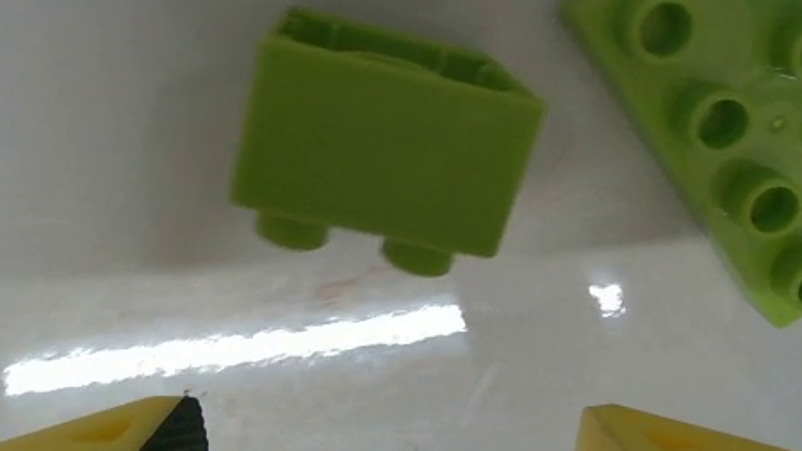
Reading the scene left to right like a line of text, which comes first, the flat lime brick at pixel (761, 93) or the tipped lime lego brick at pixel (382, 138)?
the tipped lime lego brick

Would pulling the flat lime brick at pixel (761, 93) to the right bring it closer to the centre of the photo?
no

